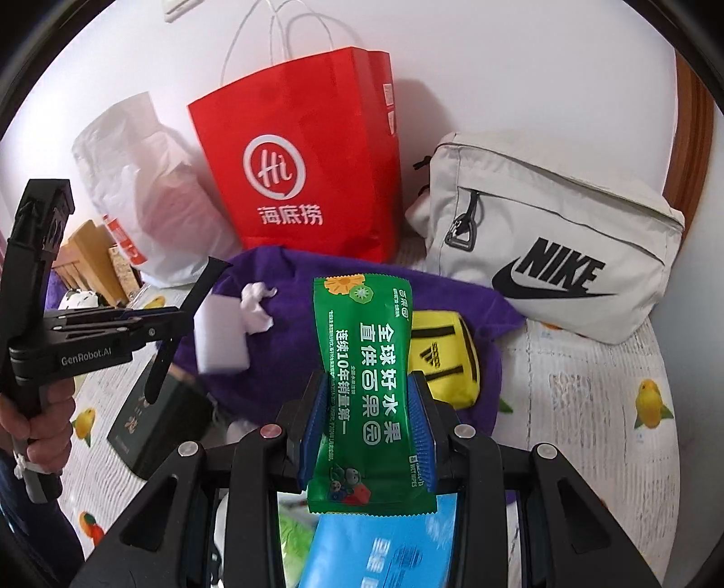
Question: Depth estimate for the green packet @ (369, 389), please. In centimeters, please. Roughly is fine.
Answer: 11cm.

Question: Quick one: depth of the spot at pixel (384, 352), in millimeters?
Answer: Roughly 123mm.

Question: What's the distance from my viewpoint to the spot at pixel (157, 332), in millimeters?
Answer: Its depth is about 147mm.

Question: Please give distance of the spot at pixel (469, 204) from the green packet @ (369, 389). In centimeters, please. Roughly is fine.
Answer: 23cm or so.

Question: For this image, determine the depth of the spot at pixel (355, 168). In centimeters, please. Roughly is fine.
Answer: It's 25cm away.

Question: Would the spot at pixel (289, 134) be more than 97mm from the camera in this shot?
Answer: Yes.

